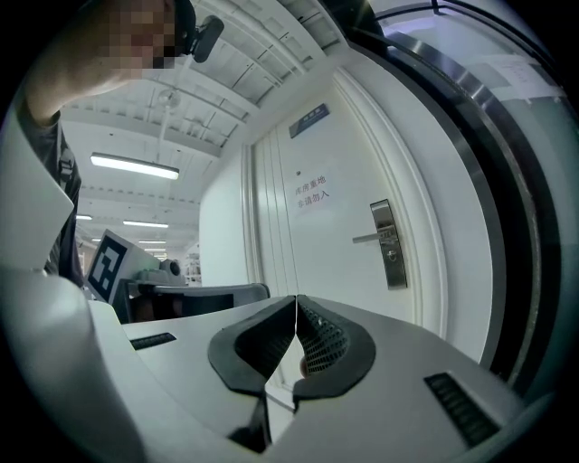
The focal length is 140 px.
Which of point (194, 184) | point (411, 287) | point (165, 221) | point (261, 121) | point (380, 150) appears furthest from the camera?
point (165, 221)

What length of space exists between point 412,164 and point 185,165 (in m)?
2.579

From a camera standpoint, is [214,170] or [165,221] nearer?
[214,170]

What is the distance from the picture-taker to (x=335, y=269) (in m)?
0.563

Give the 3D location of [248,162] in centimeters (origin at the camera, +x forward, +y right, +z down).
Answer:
(105.3, -36.9, -57.5)

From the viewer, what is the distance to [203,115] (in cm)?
111.5

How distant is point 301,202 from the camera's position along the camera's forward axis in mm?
711

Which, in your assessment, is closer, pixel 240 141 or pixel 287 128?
pixel 287 128

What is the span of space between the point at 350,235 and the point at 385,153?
35.9 cm

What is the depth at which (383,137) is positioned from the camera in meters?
0.427

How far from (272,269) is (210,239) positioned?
1.077 metres

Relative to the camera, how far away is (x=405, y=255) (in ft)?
1.279

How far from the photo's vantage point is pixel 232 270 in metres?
1.069

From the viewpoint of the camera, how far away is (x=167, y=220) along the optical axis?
8.631 ft

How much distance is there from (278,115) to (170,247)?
13.443 feet

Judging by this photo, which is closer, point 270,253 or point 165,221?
point 270,253

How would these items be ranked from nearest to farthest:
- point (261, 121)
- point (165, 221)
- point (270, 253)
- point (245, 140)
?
1. point (270, 253)
2. point (261, 121)
3. point (245, 140)
4. point (165, 221)

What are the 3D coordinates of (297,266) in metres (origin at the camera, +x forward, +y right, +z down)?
(0.694, 0.026, 0.185)

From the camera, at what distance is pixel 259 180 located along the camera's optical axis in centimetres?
98.1

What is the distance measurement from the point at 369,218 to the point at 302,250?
0.345 metres

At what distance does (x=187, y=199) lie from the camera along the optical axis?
2.487 metres

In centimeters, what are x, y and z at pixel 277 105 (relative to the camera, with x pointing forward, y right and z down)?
(92.9, -12.8, -107.7)

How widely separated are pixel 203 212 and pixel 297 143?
1671 millimetres
